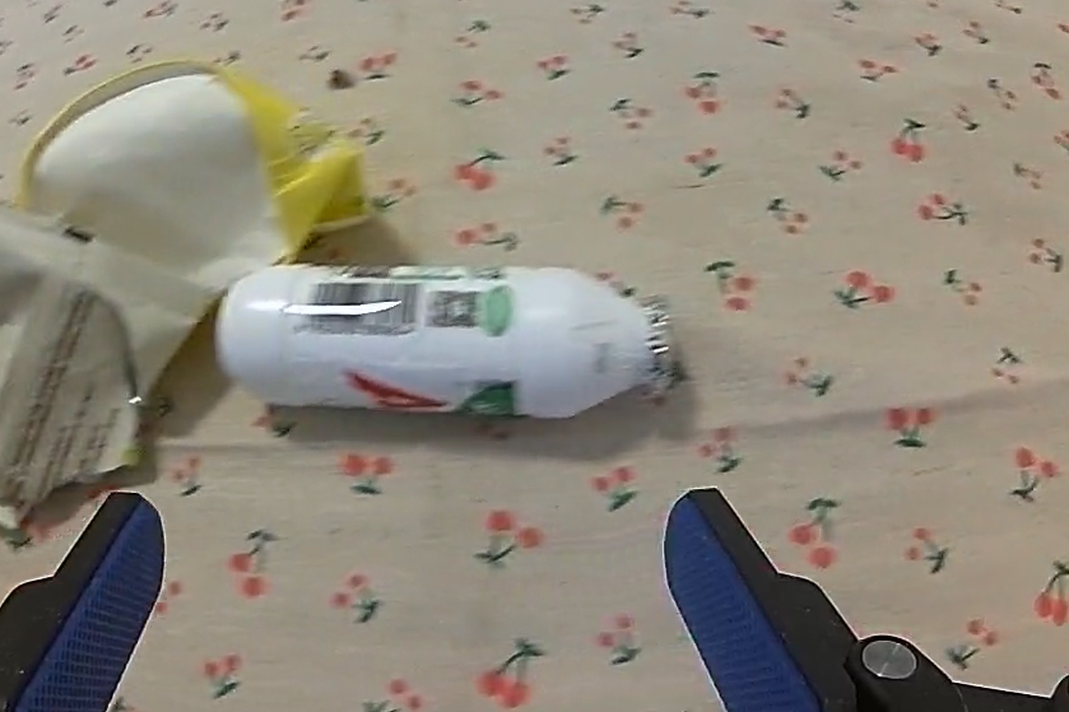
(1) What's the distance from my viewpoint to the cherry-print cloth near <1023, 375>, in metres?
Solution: It's roughly 0.183 metres from the lens.
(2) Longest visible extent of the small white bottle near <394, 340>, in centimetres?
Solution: 11.8 centimetres.
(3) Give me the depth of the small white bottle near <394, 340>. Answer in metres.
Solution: About 0.194 metres from the camera.
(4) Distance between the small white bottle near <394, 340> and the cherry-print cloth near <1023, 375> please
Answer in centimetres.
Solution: The distance is about 18.7 centimetres.
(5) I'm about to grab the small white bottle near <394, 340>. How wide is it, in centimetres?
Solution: I'd put it at 3.6 centimetres.
